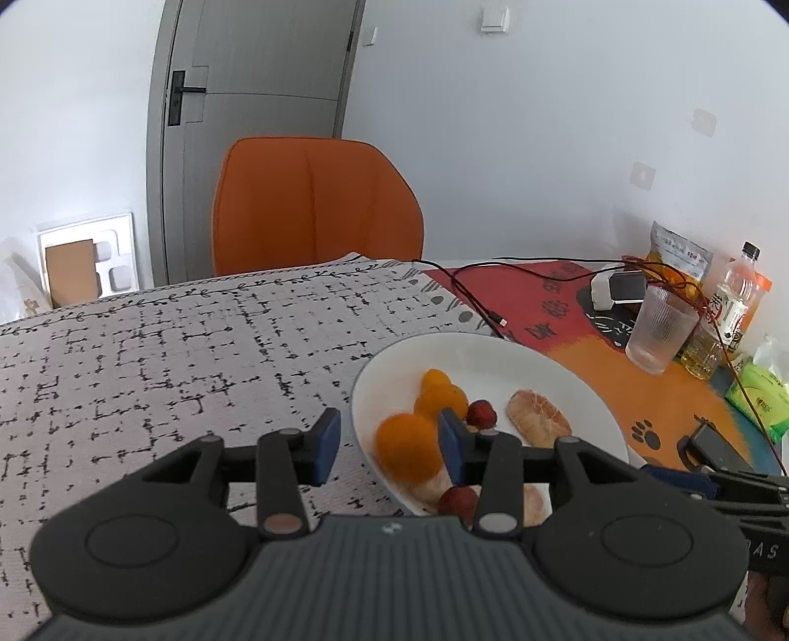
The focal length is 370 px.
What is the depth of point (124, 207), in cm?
116.5
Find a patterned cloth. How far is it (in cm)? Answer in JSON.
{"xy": [105, 386], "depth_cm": 22.9}
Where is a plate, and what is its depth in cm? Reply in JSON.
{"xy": [488, 368], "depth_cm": 31.3}
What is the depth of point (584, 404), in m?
0.27
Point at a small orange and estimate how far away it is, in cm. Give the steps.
Pixel: (434, 399)
Edge pixels: (414, 405), (467, 401)
Size in pixels = √((467 − 414)² + (405 − 401)²) = 53 px
Real size ≈ 3.7 cm
Depth = focal length × real size / size in pixels = 370 × 3.7 / 53 = 25.8 cm
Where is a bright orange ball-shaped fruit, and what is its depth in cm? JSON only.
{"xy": [407, 442], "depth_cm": 18.6}
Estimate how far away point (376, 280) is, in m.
0.47
